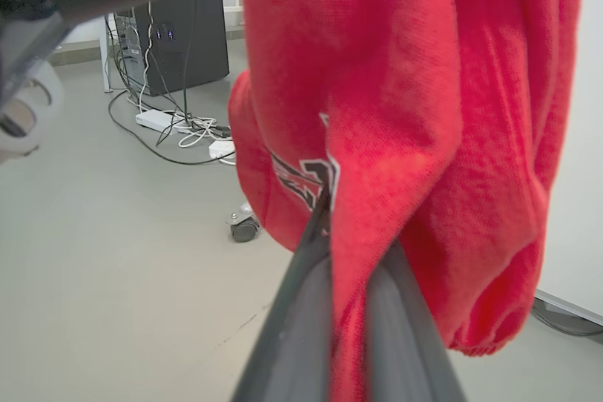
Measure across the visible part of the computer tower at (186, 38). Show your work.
True size ~ 55.7 cm
Endpoints: (120, 54), (225, 29)
Size in pixels = sqrt((225 - 120)**2 + (54 - 29)**2) = 108 px
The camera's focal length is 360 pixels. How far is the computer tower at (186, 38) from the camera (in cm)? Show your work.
Distance from the camera = focal length * true size / size in pixels = 360 * 55.7 / 108 = 185.7 cm
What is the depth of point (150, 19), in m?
1.572
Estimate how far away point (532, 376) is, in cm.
60.8
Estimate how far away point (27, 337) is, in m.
0.618
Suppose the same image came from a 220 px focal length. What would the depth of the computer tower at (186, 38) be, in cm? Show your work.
Distance from the camera = focal length * true size / size in pixels = 220 * 55.7 / 108 = 113.5 cm
